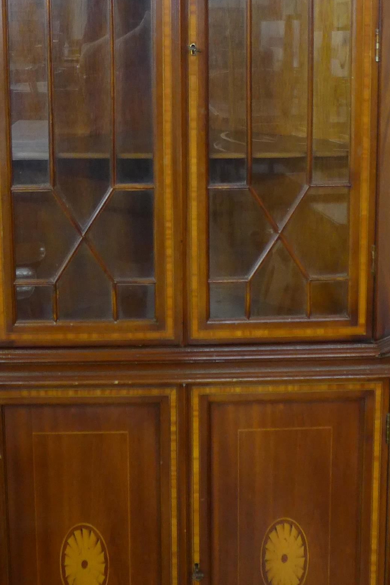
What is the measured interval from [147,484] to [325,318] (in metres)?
0.49

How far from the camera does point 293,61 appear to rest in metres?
1.64

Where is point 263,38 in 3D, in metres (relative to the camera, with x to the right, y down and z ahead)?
(0.13, -0.49, 1.63)

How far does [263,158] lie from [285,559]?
0.82m

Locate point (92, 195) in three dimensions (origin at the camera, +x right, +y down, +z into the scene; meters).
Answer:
(-0.20, -0.19, 1.69)

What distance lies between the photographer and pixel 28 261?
5.62 ft

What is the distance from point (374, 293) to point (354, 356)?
5.2 inches

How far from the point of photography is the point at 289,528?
1.86 m

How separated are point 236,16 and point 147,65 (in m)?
0.19

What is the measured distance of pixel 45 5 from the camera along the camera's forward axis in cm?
160

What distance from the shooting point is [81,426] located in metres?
1.79

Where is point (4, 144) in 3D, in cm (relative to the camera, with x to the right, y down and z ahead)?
(-36, -28, 165)

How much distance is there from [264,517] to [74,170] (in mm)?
800

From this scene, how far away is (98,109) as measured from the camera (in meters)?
1.65

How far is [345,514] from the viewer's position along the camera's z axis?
1.86 m

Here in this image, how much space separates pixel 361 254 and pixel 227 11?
1.77 ft

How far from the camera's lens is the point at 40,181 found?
5.50 ft

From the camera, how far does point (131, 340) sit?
1.75 m
